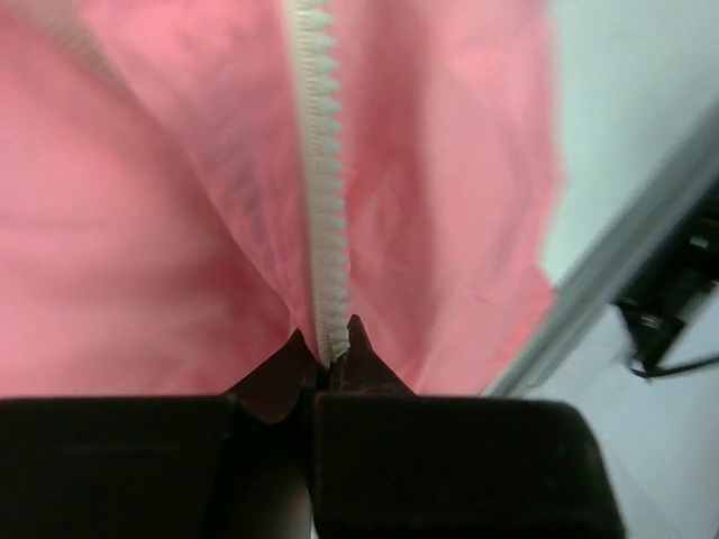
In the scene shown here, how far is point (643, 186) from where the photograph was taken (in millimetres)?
329

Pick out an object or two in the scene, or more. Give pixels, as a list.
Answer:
- white zipper (324, 168)

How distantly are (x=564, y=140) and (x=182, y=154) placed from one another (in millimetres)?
233

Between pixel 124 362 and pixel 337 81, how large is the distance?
0.514 ft

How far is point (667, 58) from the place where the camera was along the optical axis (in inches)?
12.07

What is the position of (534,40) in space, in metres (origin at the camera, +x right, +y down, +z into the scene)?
(0.105, -0.134, 0.251)

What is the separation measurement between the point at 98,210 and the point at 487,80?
0.20 metres

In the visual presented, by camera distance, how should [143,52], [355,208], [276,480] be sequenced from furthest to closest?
[355,208] → [143,52] → [276,480]

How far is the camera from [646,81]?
0.30m

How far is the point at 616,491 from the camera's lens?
422 mm

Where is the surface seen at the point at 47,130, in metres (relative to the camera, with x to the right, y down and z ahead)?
(-0.112, -0.053, 0.161)

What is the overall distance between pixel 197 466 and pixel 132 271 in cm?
17.0

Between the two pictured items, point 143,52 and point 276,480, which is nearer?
point 276,480

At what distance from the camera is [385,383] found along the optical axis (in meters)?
0.09

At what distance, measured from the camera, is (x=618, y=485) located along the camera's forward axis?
42.1 centimetres

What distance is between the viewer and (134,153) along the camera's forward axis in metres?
0.17

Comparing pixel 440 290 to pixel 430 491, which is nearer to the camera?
pixel 430 491

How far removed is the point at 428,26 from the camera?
0.704 ft
